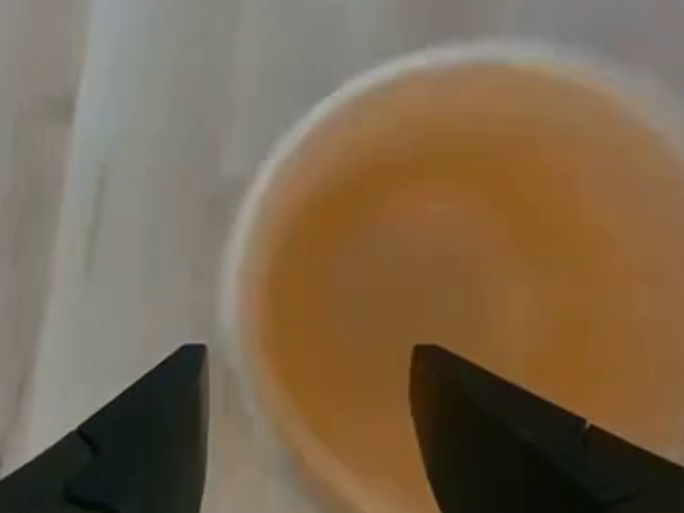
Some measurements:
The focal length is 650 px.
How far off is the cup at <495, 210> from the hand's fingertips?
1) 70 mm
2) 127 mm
1
